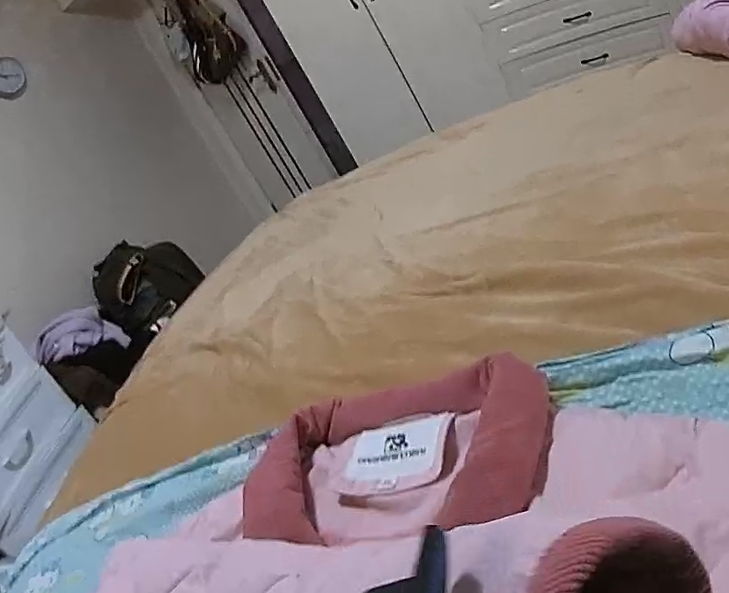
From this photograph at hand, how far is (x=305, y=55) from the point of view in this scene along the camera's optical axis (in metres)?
2.353

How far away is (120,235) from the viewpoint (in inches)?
96.87

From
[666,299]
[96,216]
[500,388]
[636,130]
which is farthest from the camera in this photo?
[96,216]

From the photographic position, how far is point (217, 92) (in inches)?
118.01

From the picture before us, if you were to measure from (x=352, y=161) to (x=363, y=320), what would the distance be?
7.008ft

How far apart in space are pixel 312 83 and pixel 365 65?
266mm

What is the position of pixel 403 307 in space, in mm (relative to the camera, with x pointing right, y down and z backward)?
(43, 12, -598)

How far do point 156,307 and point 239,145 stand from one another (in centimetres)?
150.6

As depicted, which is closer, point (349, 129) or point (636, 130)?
point (636, 130)

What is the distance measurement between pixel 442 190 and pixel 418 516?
2.424 ft

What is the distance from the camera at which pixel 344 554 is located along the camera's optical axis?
0.240 m

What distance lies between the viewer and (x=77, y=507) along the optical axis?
0.684m

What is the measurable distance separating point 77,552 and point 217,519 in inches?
13.65

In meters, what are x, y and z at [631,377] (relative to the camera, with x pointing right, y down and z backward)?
(0.174, 0.050, -0.321)

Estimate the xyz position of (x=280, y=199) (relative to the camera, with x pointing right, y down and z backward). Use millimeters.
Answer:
(-537, -611, -3330)

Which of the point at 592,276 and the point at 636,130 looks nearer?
the point at 592,276

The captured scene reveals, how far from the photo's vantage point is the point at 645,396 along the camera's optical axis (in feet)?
0.985

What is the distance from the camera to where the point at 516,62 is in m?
2.155

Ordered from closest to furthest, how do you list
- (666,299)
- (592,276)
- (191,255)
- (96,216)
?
(666,299)
(592,276)
(96,216)
(191,255)

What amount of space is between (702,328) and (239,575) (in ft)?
1.102

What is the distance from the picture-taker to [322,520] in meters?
0.344

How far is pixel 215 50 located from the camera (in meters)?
2.637

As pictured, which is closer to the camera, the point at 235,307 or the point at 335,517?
the point at 335,517
